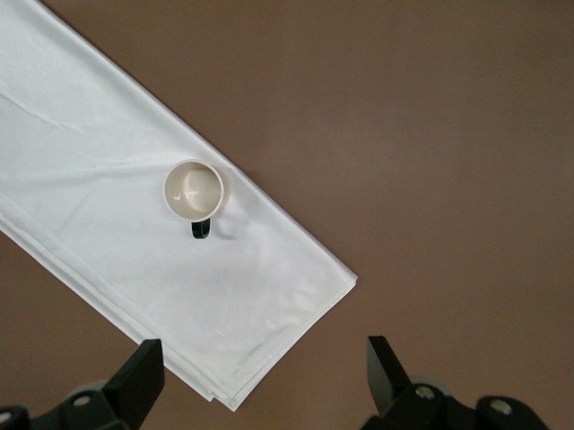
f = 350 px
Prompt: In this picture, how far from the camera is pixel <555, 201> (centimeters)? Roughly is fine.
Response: ~49 centimeters

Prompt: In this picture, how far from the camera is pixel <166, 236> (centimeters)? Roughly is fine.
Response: ~54 centimeters

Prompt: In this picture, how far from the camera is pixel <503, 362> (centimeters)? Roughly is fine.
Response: ~53 centimeters

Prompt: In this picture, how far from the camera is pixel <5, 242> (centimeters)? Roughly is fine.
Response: ~55 centimeters

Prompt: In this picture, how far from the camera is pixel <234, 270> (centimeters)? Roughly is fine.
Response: ~55 centimeters

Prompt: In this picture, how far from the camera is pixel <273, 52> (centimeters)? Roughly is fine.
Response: ~49 centimeters

